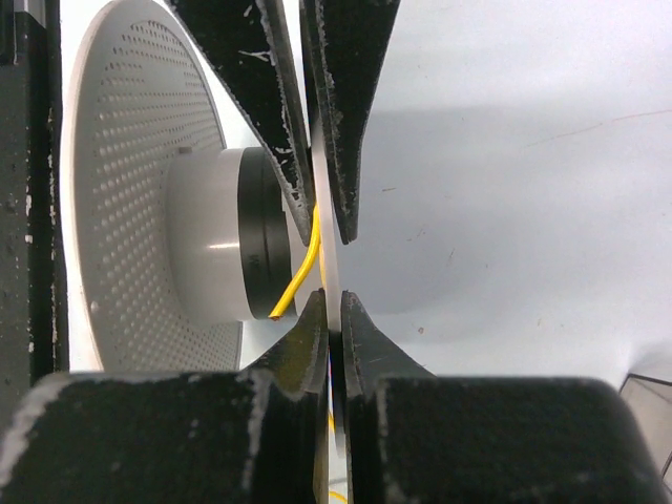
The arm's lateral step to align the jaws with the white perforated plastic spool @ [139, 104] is 6.7 cm left.
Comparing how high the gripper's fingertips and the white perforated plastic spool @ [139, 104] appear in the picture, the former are lower.
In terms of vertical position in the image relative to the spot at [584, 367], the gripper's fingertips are further up.
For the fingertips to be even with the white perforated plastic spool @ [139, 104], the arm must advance 4.6 cm.
